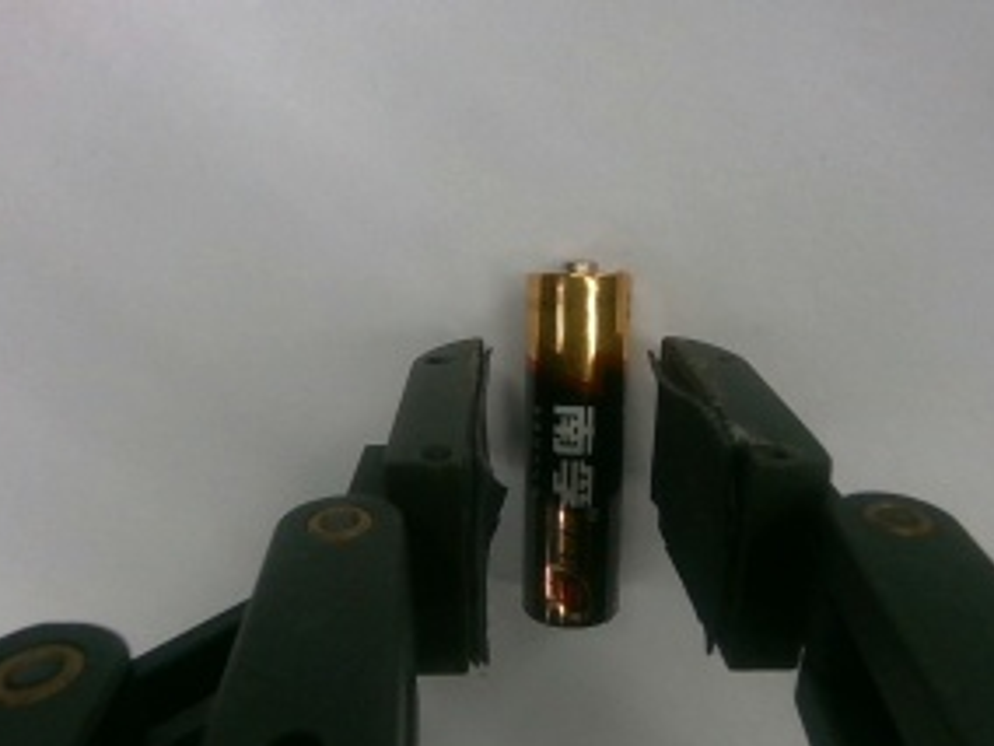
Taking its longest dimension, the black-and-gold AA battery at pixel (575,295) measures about 0.05 metres.
